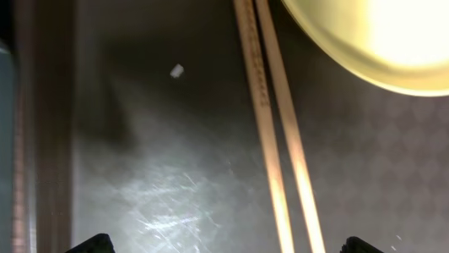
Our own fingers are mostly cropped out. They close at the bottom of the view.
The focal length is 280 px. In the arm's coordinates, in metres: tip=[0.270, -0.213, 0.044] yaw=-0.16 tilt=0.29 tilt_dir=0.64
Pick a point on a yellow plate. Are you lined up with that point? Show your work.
Yellow plate: pixel (414, 45)
Where the gripper would land: (207, 194)
Gap right in the picture: about 0.108 m
Gap up in the picture: about 0.077 m
Picture right, in the arm's axes = (cos(yaw), sin(yaw)) = (cos(-0.16), sin(-0.16)) = (0.987, -0.159)
Picture up, in the arm's axes = (-sin(yaw), cos(yaw)) = (0.159, 0.987)
Move = gap right * picture right + gap up * picture up = 0.108 * (0.987, -0.159) + 0.077 * (0.159, 0.987) = (0.119, 0.059) m
Target = tip + move = (0.270, -0.213) + (0.119, 0.059) = (0.389, -0.154) m
Distance to move = sqrt(0.119^2 + 0.059^2) = 0.133 m
Lined up (within 0.02 m)? 0.133 >= 0.02, so no
